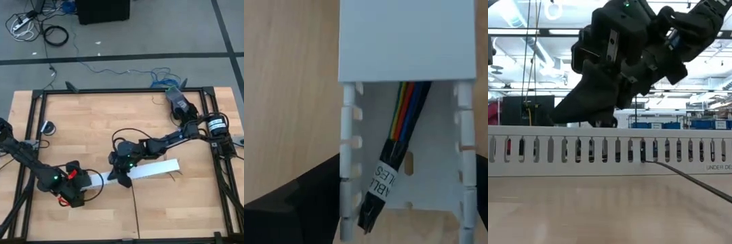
Prompt: which direction should the robot hand go, and how much, to face the white cover located at x=407, y=41 straight on
(in cm) Digits only. Count right and down as positive.
Response: (-0.3, -5.6)

